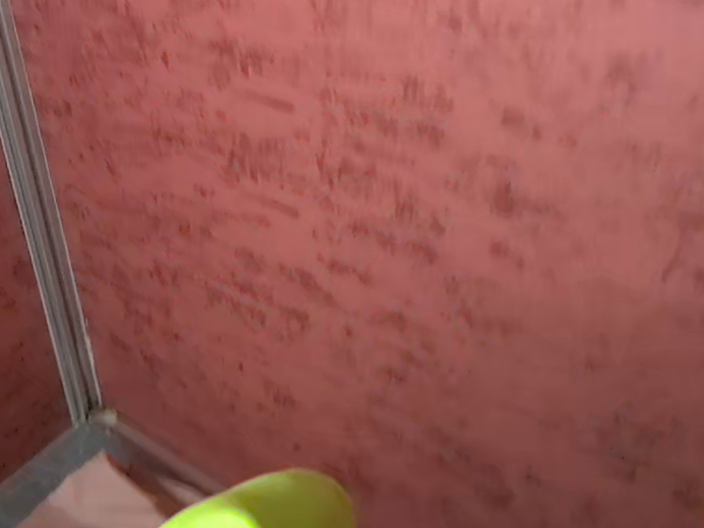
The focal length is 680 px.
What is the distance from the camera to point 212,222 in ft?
2.11

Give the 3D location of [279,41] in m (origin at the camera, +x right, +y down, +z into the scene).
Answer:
(-0.059, -0.159, 0.515)

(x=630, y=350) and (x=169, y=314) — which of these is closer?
(x=630, y=350)

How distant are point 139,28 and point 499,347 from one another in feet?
1.30

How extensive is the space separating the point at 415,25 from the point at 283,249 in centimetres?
22.9

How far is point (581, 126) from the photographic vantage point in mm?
429

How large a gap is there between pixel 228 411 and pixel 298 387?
0.13 metres

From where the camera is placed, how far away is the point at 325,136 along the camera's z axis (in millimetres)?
530

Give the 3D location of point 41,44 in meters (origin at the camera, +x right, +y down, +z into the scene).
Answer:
(-0.334, -0.221, 0.680)

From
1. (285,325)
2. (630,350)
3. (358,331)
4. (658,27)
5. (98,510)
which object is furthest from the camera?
(98,510)

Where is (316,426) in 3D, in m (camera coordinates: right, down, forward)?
(-0.041, 0.150, 0.689)

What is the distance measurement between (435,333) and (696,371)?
17.1 cm

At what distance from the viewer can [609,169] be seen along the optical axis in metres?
0.43

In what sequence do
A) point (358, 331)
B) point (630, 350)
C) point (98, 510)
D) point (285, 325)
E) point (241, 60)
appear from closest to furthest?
point (630, 350), point (241, 60), point (358, 331), point (285, 325), point (98, 510)

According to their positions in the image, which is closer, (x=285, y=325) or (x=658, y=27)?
(x=658, y=27)

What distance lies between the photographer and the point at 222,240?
649mm

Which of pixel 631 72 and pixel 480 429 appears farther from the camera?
pixel 480 429

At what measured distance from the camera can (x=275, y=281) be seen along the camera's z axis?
0.63 meters

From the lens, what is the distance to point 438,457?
2.016ft

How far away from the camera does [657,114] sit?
1.333ft

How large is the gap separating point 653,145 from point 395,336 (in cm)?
24.2

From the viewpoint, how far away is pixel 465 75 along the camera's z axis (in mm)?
451

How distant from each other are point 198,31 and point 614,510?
0.47 meters
